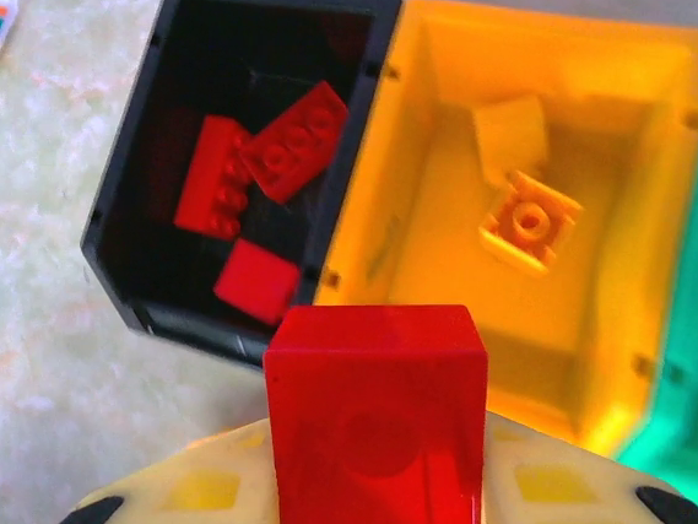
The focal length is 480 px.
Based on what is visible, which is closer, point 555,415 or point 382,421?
point 382,421

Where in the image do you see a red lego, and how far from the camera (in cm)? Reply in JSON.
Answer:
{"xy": [375, 430], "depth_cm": 6.9}

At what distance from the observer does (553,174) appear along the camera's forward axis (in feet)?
0.797

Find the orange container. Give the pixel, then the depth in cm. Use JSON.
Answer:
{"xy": [611, 104], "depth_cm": 21.0}

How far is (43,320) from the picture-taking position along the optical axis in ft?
1.075

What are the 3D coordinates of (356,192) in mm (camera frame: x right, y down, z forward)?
(3, -28, 192)

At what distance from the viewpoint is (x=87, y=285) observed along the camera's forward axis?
321mm

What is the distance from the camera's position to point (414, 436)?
0.223 ft

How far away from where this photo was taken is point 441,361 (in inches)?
2.56

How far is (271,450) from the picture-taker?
76 mm

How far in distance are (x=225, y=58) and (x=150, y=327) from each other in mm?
156

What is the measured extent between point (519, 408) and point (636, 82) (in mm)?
149

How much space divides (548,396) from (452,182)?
0.120 metres

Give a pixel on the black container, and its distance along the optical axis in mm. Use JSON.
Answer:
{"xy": [120, 233], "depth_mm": 236}

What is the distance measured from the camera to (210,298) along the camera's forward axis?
289 millimetres

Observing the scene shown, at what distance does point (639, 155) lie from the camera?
7.78 inches

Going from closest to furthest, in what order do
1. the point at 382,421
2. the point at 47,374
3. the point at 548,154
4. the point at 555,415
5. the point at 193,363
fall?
the point at 382,421
the point at 555,415
the point at 548,154
the point at 193,363
the point at 47,374

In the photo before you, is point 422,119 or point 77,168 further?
point 77,168

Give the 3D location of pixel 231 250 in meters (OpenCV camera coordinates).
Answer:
(-0.070, -0.007, 0.290)
